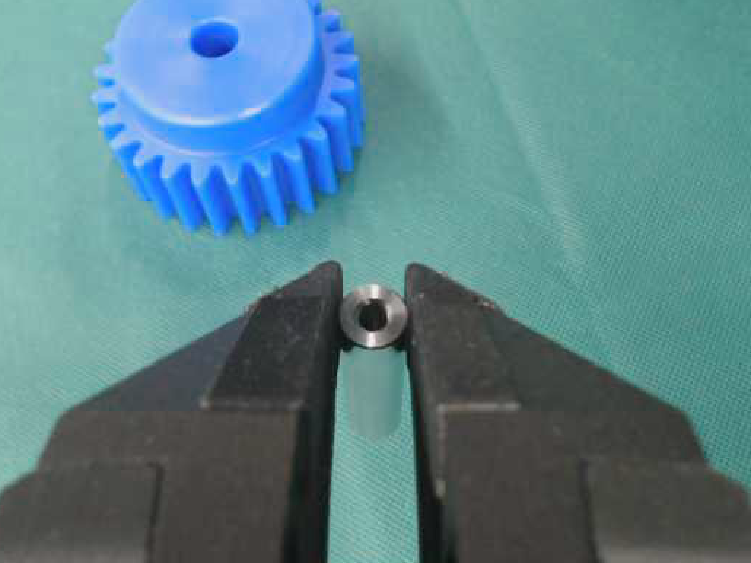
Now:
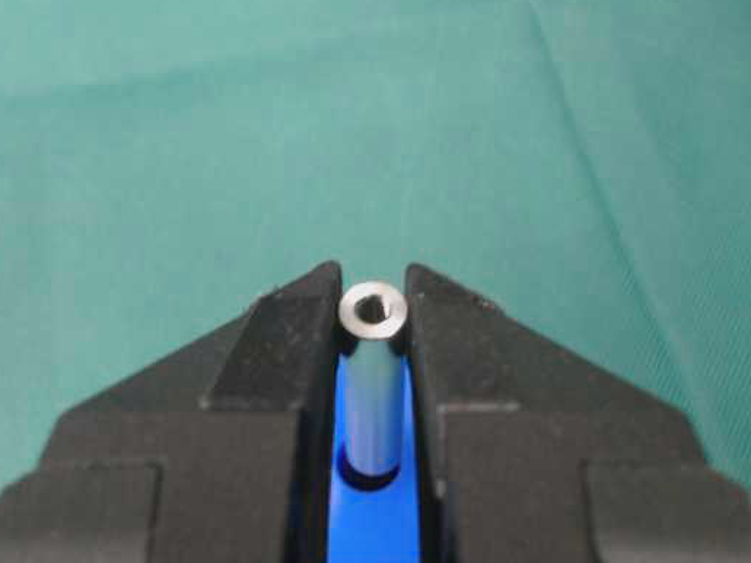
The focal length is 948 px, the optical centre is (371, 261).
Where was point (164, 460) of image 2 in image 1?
on the gripper
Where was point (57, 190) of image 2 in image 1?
out of view
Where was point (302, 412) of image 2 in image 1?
on the gripper
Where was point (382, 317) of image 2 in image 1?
moved
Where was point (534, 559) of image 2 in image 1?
on the gripper
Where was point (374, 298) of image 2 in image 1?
moved
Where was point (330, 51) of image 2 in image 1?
out of view
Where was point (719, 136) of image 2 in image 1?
out of view
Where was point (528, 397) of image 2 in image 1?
on the gripper
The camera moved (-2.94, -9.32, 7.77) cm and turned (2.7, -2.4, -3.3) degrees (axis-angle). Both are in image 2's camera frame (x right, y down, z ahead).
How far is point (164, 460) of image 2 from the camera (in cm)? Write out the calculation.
In image 1: it moves with the camera, so can't triangulate
Depth ≈ 8.6 cm
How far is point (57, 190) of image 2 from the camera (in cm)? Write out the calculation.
In image 1: out of view, so can't triangulate
Depth ≈ 29.4 cm
